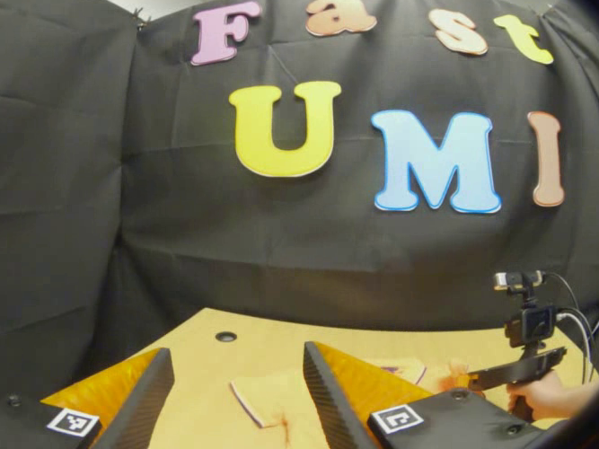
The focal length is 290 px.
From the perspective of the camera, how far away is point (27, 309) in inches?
20.86

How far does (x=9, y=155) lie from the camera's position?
47.7 centimetres

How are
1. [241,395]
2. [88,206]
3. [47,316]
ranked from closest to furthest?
[241,395] → [47,316] → [88,206]

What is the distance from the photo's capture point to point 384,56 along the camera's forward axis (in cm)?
75.3

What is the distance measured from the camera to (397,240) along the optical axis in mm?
766

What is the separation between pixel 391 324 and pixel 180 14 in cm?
164.9

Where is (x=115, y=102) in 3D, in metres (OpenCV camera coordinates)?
(-0.742, -0.592, 0.918)

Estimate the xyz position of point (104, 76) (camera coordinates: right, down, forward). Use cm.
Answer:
(-76.3, -70.8, 83.1)

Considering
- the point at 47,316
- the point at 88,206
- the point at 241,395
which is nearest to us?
the point at 241,395

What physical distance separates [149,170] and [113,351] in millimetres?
891

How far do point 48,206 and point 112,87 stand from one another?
65.8 centimetres

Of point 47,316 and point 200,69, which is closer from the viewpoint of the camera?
point 47,316

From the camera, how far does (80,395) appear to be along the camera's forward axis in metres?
0.068

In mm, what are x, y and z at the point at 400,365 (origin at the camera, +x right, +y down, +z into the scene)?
(247, 354, 555)

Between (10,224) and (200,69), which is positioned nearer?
(10,224)

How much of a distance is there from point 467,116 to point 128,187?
1241 mm

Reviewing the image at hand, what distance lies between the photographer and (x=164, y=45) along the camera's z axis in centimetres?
93.5

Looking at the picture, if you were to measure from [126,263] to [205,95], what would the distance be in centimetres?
80.6

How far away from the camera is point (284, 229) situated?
0.839 meters

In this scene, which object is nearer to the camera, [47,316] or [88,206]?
[47,316]

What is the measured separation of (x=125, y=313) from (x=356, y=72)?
136.1cm

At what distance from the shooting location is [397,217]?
0.765m

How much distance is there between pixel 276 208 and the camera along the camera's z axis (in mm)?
845
